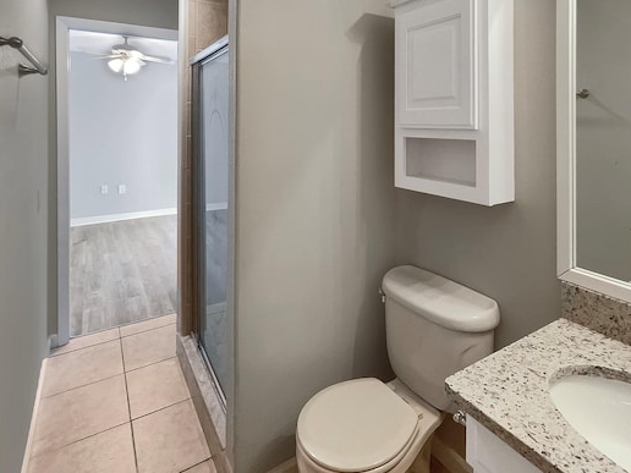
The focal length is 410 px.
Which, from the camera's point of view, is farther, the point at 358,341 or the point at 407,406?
the point at 358,341

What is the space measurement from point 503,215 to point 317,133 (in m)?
0.70

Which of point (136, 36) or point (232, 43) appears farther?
point (136, 36)

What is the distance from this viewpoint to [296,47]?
144 centimetres

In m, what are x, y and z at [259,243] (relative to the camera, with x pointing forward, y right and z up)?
(1.43, -0.20, -0.03)

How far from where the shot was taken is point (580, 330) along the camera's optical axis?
3.53ft

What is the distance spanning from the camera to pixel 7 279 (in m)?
1.43

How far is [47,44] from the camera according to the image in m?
2.46

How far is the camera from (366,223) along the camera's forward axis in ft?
5.49

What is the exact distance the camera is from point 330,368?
1650 mm

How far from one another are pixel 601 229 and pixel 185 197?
6.99 feet

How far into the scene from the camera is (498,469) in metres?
0.78

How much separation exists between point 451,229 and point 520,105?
1.54 feet

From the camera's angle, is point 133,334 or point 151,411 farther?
point 133,334

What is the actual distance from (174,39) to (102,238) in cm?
349

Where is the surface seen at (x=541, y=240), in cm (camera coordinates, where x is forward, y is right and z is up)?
(122, 68, -1)

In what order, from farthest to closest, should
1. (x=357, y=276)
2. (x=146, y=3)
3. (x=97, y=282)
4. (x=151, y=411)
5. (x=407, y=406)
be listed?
(x=97, y=282)
(x=146, y=3)
(x=151, y=411)
(x=357, y=276)
(x=407, y=406)

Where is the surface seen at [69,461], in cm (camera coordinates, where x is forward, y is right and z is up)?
(176, -108, -98)

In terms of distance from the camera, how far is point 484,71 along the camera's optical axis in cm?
118

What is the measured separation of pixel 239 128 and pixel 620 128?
3.52ft

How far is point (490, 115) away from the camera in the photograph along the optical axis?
1.20m

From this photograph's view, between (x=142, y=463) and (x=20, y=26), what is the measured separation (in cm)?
187

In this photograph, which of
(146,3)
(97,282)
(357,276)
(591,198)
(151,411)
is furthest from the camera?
(97,282)
